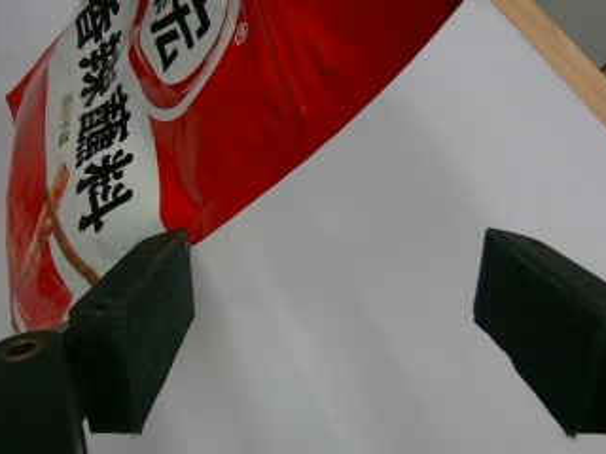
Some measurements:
Pixel 6,161 and the red packet at pixel 184,104 sit about 6.4 in from each other.
The distance from the camera to the red packet at pixel 184,104 is 4.5 in.
In this image, the depth of pixel 6,161 is roughly 8.6 in.
Between pixel 328,156 and pixel 463,174, the distance is 3.7 in.
